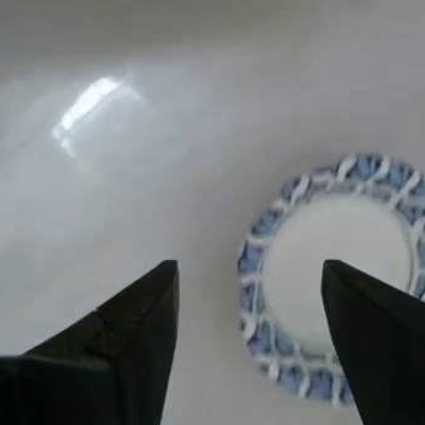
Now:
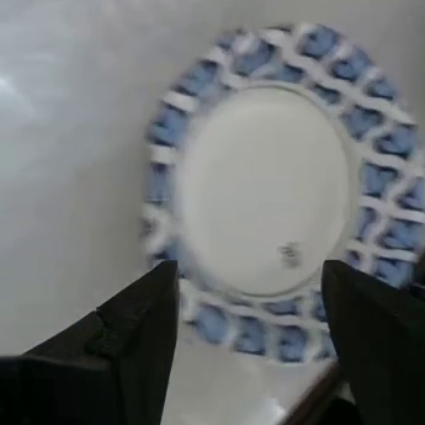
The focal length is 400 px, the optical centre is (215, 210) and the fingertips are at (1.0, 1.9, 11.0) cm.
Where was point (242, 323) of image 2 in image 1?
[312, 377]
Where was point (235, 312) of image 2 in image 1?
[308, 368]
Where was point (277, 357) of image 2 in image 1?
[338, 402]
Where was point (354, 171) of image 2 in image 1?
[412, 250]
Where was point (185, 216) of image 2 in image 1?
[270, 283]
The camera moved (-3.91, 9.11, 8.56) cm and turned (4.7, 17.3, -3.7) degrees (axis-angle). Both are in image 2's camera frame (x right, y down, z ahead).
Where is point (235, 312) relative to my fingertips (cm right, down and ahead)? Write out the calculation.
Match in image 1: (308, 368)
Lens distortion: small
Without the rotation = (308, 368) rotated by (-4.7, -17.3, 3.7) degrees = (175, 406)
Parallax in y = 406 - 312 = 94 px
Pixels from centre = 406 - 210 = 196 px
Depth = (focal length * move down - pixels from centre * move ahead) / parallax = (400 * 9.11 - 196 * 8.56) / 94 = (3644 - 1677.76) / 94 = 1966.24 / 94 = 20.9 cm
Right of the camera = (x - centre x) * depth / focal length = (235 - 215) * 20.9 / 400 = 1.0 cm
Down from the camera = (y - centre y) * depth / focal length = (312 - 210) * 20.9 / 400 = 5.3 cm
Offset = (right, down, depth) - fingertips = (1.0, 5.3, 20.9) - (1.0, 1.9, 11.0) = (0.0, 3.4, 9.9) cm
Between the fingers? no
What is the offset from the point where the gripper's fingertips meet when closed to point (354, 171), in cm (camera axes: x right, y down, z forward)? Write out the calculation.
Match in image 1: (412, 250)
Lens distortion: small
Without the rotation = (412, 250) rotated by (-4.7, -17.3, 3.7) degrees = (276, 286)
Parallax in y = 286 - 171 = 115 px
Pixels from centre = 286 - 210 = 76 px
Depth = (focal length * move down - pixels from centre * move ahead) / parallax = (400 * 9.11 - 76 * 8.56) / 115 = (3644 - 650.56) / 115 = 2993.44 / 115 = 26.0 cm
Right of the camera = (x - centre x) * depth / focal length = (354 - 215) * 26.0 / 400 = 9.0 cm
Down from the camera = (y - centre y) * depth / focal length = (171 - 210) * 26.0 / 400 = -2.5 cm
Offset = (right, down, depth) - fingertips = (9.0, -2.5, 26.0) - (1.0, 1.9, 11.0) = (8.0, -4.4, 15.0) cm
Between the fingers? no
